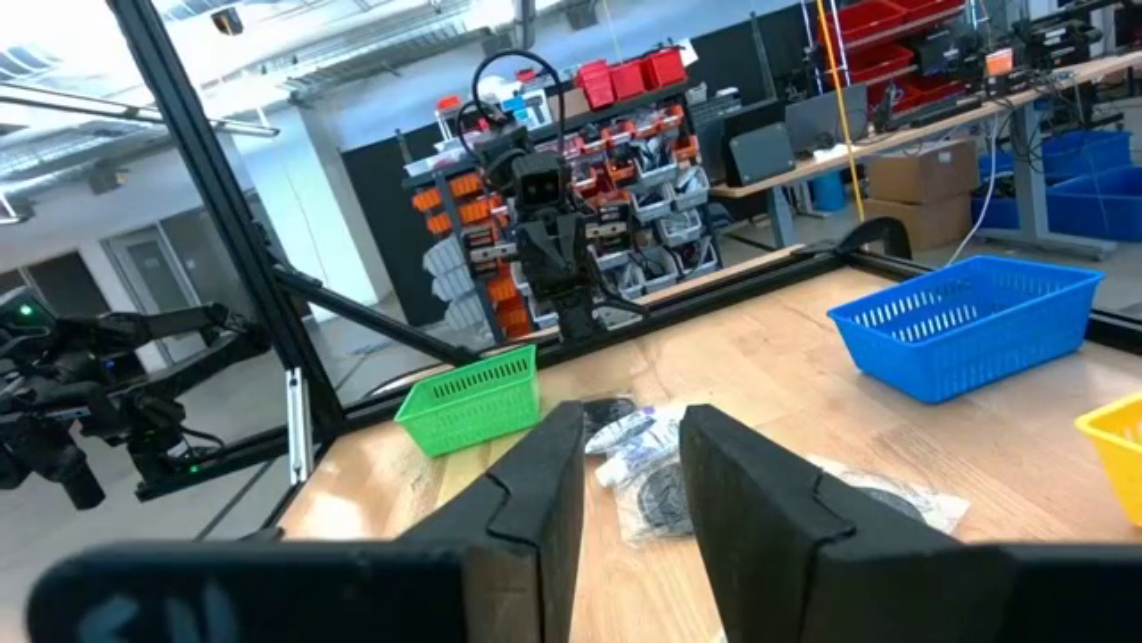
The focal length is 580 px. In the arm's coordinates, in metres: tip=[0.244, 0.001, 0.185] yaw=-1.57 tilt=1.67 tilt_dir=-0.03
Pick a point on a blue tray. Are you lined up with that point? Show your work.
Blue tray: pixel (966, 350)
Spot straight below the gripper: below the picture
Gap right in the picture ≈ 0.225 m
Gap up in the picture ≈ 0.280 m
Picture right, in the arm's axes = (cos(yaw), sin(yaw)) = (cos(-1.57), sin(-1.57)) = (0.001, -1.000)
Picture up, in the arm's axes = (-sin(yaw), cos(yaw)) = (1.000, 0.001)
Move = gap right · picture right + gap up · picture up = 0.225 · (0.001, -1.000) + 0.280 · (1.000, 0.001) = (0.280, -0.225) m
New position = tip + move = (0.244, 0.001) + (0.280, -0.225) = (0.524, -0.224) m
Length of the move = √(0.280² + (-0.225)²) = 0.359 m
Lined up (within 0.02 m)? 0.359 ≥ 0.02, so no
